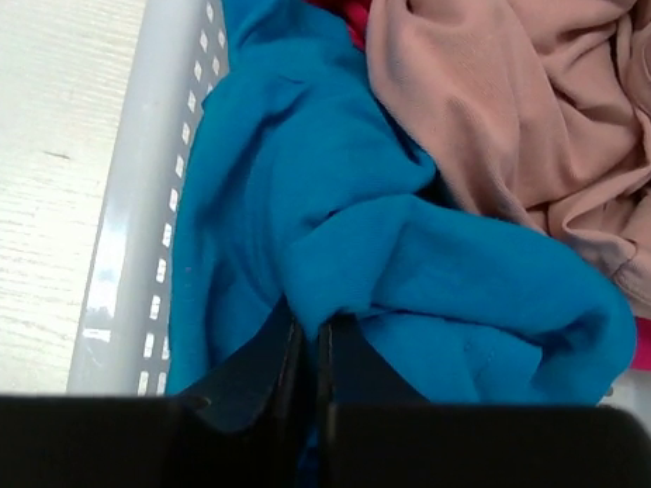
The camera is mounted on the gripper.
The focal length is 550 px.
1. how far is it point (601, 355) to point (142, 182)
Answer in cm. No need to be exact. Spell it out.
Thirteen centimetres.
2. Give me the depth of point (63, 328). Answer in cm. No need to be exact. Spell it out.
Twenty-three centimetres.
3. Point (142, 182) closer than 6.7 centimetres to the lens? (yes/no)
No.
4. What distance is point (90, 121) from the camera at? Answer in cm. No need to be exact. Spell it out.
Twenty-five centimetres.
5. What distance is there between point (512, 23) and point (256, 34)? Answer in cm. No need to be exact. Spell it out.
Eight centimetres.
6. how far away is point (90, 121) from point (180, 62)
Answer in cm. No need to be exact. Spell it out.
Twelve centimetres.
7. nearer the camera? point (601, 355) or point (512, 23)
Point (601, 355).
